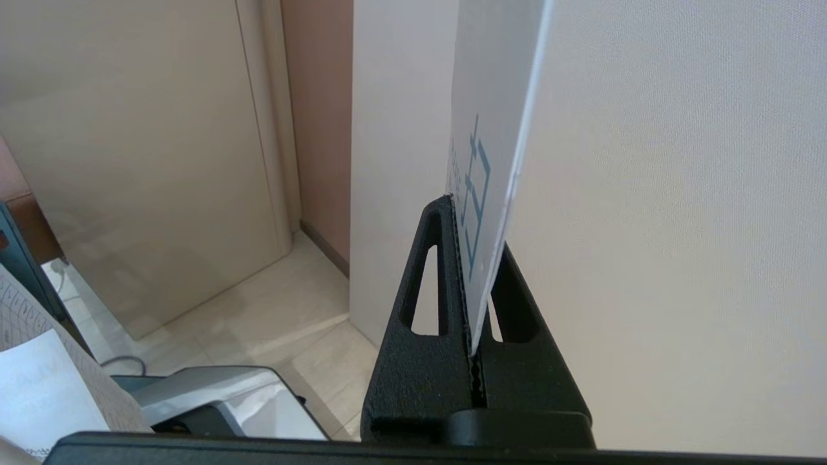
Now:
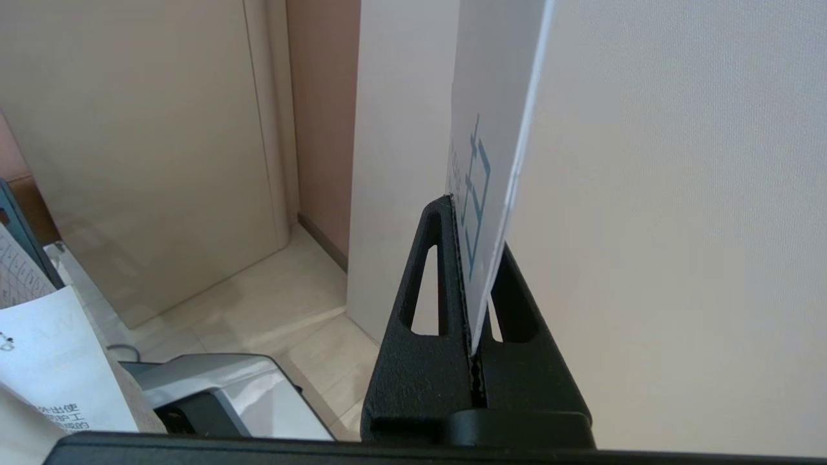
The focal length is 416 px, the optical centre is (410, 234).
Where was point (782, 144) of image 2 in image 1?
[783, 158]
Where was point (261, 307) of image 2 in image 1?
[264, 315]
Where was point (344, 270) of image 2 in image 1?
[346, 275]
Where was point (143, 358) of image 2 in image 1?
[148, 369]
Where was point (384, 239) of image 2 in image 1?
[384, 249]
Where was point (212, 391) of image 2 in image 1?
[215, 404]
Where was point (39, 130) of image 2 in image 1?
[39, 148]
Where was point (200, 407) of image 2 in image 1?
[203, 420]
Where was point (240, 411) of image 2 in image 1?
[242, 423]
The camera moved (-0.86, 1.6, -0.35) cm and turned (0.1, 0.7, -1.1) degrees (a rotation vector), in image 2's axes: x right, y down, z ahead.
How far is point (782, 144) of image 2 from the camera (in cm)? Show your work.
In image 1: (783, 158)
Lens distortion: too large to triangulate
Depth ≈ 28.1 cm
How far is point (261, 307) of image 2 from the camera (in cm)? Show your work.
In image 1: (264, 315)
Lens distortion: small
Without the rotation = (264, 315) rotated by (-0.1, -0.7, 1.1) degrees = (257, 313)
Disparity in y = 313 - 307 = 6 px, too small to triangulate
Depth ≈ 98.6 cm
